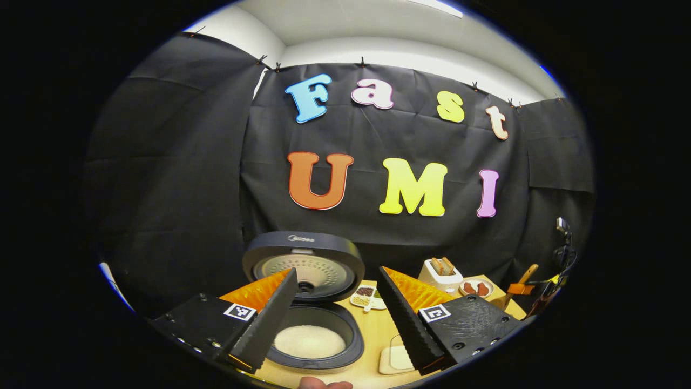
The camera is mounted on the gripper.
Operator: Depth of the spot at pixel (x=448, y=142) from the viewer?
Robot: 30.1 inches
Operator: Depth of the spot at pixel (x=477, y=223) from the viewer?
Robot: 27.8 inches
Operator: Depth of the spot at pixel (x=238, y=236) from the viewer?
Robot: 29.6 inches
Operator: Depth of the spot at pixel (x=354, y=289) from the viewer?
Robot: 12.4 inches
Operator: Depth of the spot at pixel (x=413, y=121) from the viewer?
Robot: 30.4 inches
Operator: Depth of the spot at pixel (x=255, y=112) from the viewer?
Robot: 29.8 inches
